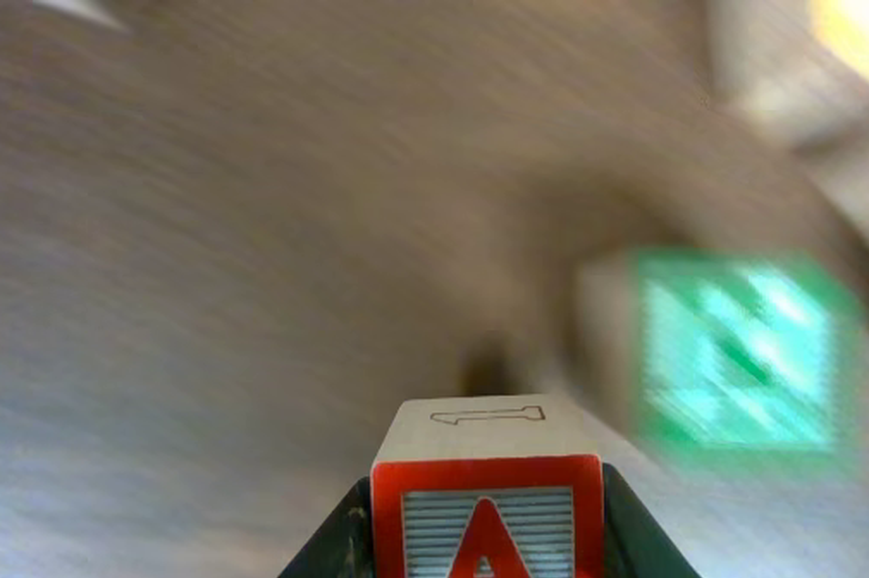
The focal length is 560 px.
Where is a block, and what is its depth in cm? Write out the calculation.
Location: (486, 475)
Edge pixels: (372, 507), (603, 507)
Size in pixels = 603 − 372 = 231 px
Real size ≈ 3.0 cm
Depth = focal length × real size ÷ size in pixels = 560 × 3.0 ÷ 231 = 7.3 cm
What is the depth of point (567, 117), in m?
0.123
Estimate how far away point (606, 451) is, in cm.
12.0
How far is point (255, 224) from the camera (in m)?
0.119
